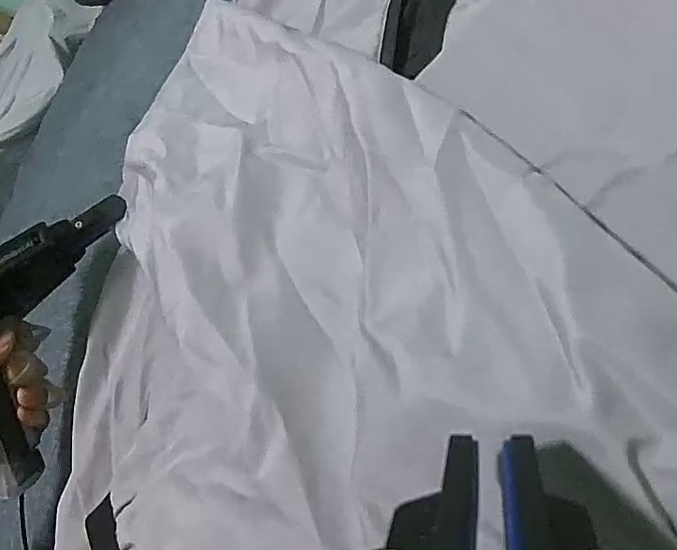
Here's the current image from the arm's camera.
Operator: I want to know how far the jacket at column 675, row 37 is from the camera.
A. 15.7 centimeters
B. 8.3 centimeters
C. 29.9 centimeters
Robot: A.
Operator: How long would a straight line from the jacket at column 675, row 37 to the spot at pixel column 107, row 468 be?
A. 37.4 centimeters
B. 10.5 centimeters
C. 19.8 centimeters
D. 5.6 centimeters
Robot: A.
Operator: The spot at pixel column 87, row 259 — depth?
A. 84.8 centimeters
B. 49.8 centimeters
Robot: B.
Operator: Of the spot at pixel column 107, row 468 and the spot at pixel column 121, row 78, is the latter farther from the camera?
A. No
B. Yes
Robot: B.
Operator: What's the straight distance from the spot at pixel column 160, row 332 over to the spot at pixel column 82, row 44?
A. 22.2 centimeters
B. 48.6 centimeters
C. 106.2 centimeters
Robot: C.
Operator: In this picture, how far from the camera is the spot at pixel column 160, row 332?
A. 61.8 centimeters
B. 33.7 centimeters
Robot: B.
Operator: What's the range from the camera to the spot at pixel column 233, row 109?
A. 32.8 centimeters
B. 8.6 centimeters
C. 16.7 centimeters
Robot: A.
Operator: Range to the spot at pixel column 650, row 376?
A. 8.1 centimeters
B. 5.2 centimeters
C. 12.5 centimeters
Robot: C.
